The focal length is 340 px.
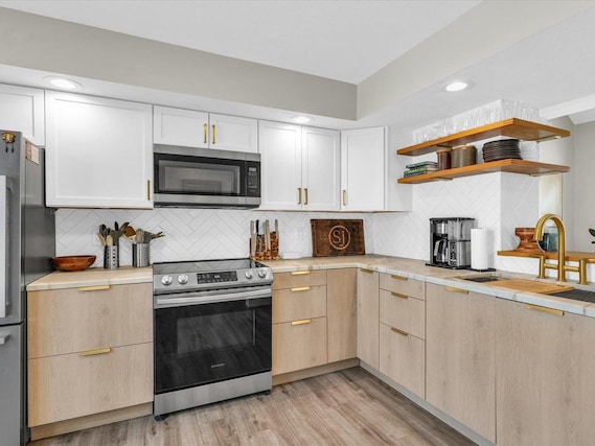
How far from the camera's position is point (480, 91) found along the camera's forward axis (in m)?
2.20

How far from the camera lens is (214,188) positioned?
2.70 m

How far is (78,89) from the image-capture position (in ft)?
7.41

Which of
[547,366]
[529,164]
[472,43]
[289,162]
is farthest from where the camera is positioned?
[289,162]

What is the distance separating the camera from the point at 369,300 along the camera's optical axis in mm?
2744

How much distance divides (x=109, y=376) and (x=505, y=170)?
2947 millimetres

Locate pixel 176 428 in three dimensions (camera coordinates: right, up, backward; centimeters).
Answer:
(-75, -128, -217)

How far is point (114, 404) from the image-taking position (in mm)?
2169

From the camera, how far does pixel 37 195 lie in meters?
2.15

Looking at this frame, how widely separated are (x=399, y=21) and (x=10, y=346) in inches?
109

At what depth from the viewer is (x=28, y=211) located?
6.64ft

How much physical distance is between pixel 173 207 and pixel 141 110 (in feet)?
2.40

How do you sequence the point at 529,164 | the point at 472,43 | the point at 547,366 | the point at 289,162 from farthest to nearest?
the point at 289,162 → the point at 529,164 → the point at 472,43 → the point at 547,366

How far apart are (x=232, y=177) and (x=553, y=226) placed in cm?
259

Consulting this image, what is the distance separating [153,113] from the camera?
2.53 meters

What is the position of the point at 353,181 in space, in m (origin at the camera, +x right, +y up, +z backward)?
(0.53, 0.39, -3.19)

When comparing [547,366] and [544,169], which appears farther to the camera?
[544,169]

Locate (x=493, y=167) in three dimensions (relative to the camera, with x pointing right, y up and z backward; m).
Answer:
(1.31, 0.37, -2.25)

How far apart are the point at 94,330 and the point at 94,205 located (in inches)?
32.4

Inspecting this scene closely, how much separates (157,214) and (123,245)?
1.13 ft

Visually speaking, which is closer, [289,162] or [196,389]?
[196,389]

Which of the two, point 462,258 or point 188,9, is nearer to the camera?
point 188,9

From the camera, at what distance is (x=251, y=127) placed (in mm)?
2844
